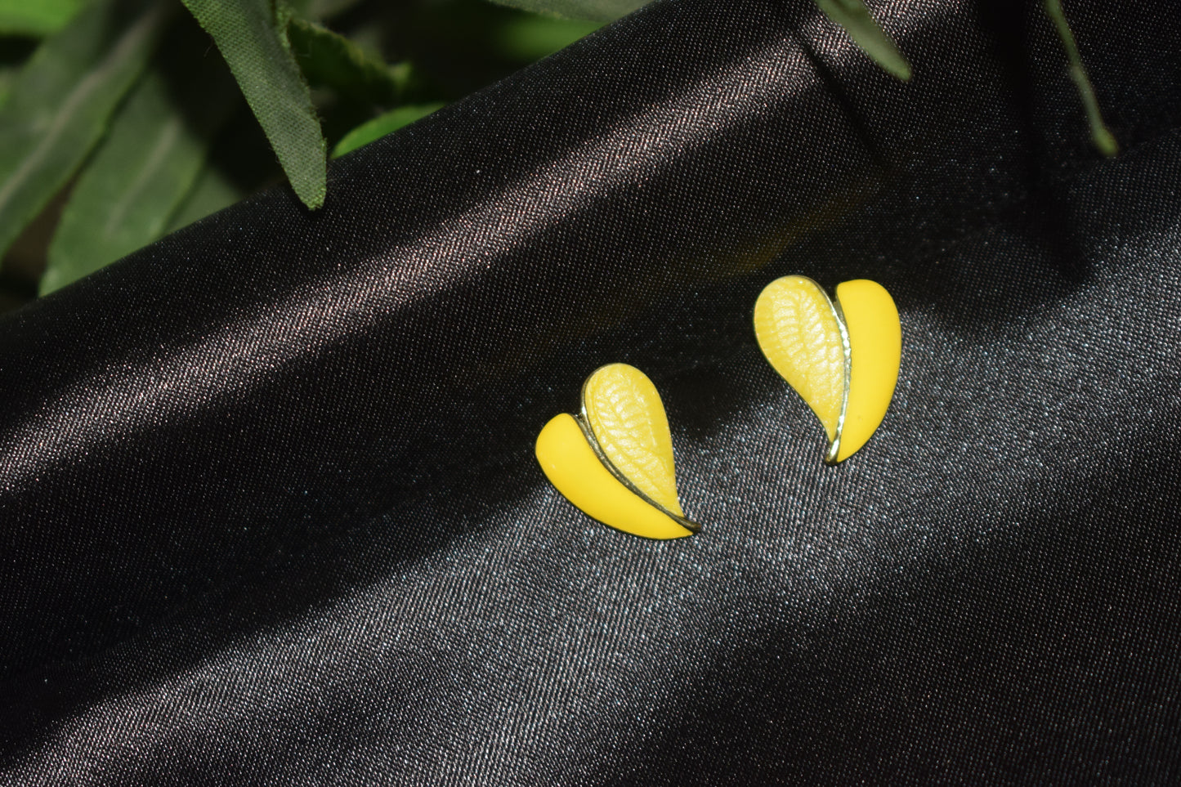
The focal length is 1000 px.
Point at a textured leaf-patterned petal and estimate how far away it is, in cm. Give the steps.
Position in the image: (803, 344)
Edges: (778, 279), (835, 437)
Apparent span = sqrt((835 - 778)^2 + (437 - 279)^2) = 168 px
Actual span: about 2.1 cm
Distance from the camera = focal length * actual span / apparent span = 1000 * 2.1 / 168 = 12.5 cm
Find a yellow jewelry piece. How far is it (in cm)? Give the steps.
Position in the image: (833, 352)
Edges: (798, 277), (873, 432)
Apparent span = sqrt((873 - 798)^2 + (432 - 277)^2) = 172 px
Actual span: about 2.1 cm
Distance from the camera = focal length * actual span / apparent span = 1000 * 2.1 / 172 = 12.2 cm
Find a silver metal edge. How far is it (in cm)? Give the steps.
Position in the image: (848, 373)
Edges: (834, 289), (836, 462)
Apparent span = sqrt((836 - 834)^2 + (462 - 289)^2) = 173 px
Actual span: about 2.1 cm
Distance from the camera = focal length * actual span / apparent span = 1000 * 2.1 / 173 = 12.1 cm
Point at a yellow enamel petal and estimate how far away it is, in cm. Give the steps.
Position in the image: (870, 359)
Edges: (855, 452), (872, 281)
Apparent span = sqrt((872 - 855)^2 + (452 - 281)^2) = 172 px
Actual span: about 2.1 cm
Distance from the camera = focal length * actual span / apparent span = 1000 * 2.1 / 172 = 12.2 cm
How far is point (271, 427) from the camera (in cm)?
11.7
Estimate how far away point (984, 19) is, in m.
0.115
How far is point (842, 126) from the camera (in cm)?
11.8
